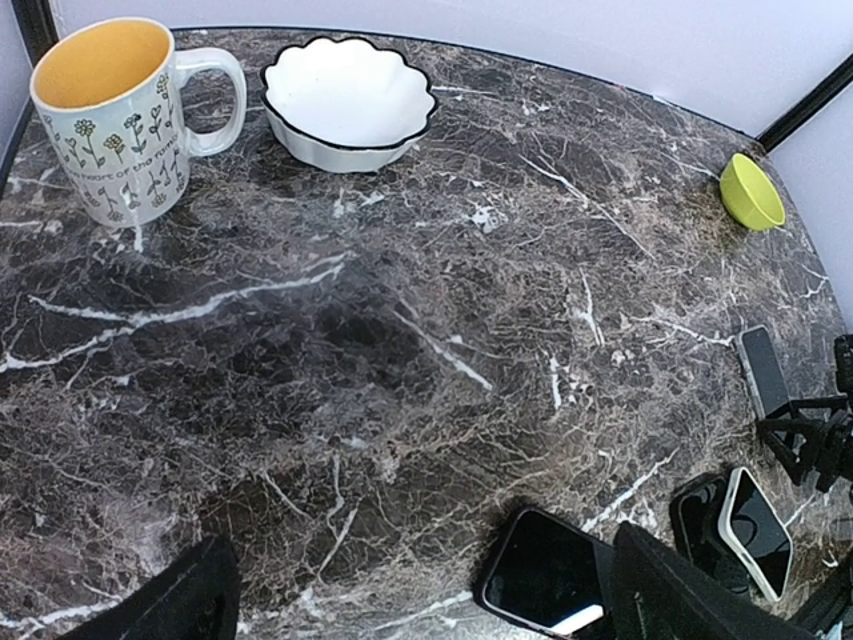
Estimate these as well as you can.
Does hugging the left side of the frame give less or more clearance from the phone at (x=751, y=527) than hugging the right side?
1. less 2. more
2.
Imagine arms parked at each side of the frame. Which arm, right or left, would need to stretch more to reach the phone?
1. left 2. right
1.
